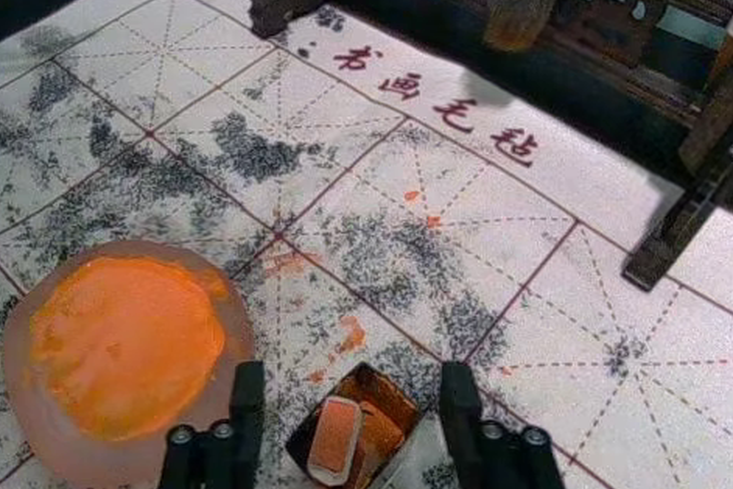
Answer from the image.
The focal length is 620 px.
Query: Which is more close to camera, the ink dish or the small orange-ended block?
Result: small orange-ended block
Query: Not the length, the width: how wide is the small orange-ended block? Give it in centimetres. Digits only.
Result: 1.2
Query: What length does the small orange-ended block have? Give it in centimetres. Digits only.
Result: 2.3
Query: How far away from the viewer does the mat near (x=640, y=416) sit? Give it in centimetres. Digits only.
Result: 22.9
